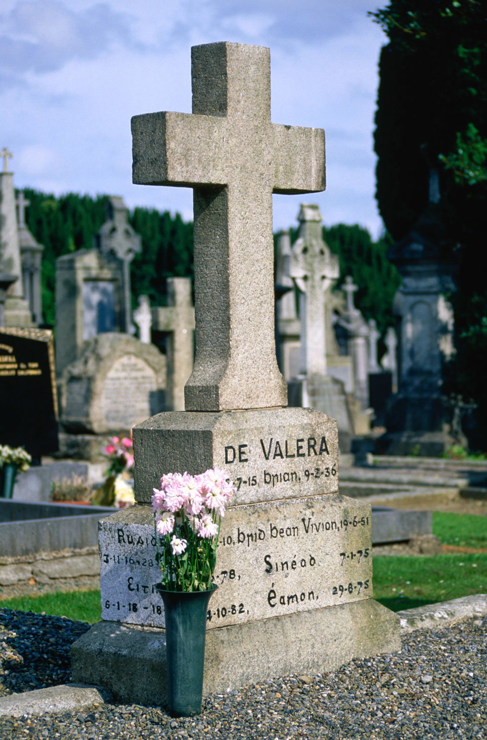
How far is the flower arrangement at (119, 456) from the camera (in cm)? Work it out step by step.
Opposite edges: (116, 436), (116, 475)
True span ≈ 38.6 cm
Apparent span = 475 − 436 = 39 px
Focal length ≈ 1000 px
Depth = focal length × true span / apparent span = 1000 × 38.6 / 39 = 989.7 cm
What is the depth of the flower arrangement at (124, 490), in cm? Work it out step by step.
Opposite edges: (120, 473), (120, 507)
True span ≈ 30.6 cm
Apparent span = 507 − 473 = 34 px
Depth = focal length × true span / apparent span = 1000 × 30.6 / 34 = 900.0 cm
